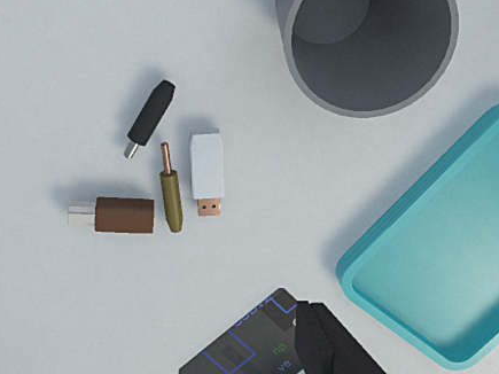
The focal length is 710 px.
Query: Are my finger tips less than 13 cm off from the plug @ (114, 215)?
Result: No
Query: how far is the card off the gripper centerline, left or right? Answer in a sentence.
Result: Laterally, the card lies away from the gripper tips by 7.2 cm right.
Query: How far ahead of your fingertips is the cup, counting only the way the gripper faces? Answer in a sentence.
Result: Moving straight along its axis, the tool tip reaches the level of the cup after 21.6 cm.
